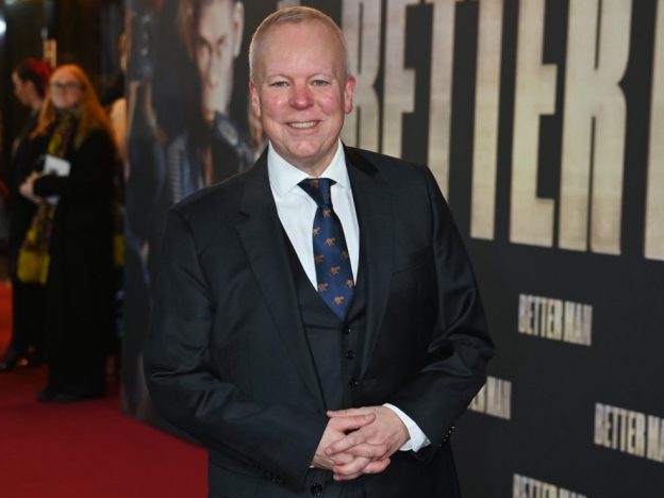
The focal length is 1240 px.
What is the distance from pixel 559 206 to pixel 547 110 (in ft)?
0.98

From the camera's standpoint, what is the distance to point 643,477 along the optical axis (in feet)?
11.5

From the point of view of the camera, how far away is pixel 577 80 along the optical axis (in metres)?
3.63

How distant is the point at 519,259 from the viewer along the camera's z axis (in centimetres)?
389

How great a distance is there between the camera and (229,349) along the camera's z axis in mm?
2097

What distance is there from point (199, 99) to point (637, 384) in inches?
112

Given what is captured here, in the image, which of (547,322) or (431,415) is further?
(547,322)

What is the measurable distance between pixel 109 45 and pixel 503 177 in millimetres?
9181

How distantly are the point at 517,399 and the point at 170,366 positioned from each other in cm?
208

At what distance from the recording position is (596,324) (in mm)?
3638

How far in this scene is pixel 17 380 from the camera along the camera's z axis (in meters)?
7.33

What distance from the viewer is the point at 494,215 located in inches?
157

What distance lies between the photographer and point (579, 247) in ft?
12.0

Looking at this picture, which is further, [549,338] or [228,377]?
[549,338]

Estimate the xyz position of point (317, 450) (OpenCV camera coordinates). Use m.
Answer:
(-0.02, 0.33, 2.00)

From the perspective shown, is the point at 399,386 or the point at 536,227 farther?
the point at 536,227

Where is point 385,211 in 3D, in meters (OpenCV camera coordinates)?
(0.09, -0.07, 2.17)

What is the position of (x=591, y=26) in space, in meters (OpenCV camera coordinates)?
(0.75, -0.64, 3.57)

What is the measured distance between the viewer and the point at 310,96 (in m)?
2.04

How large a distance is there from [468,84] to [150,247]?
2486 millimetres

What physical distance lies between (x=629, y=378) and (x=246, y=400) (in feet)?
5.86
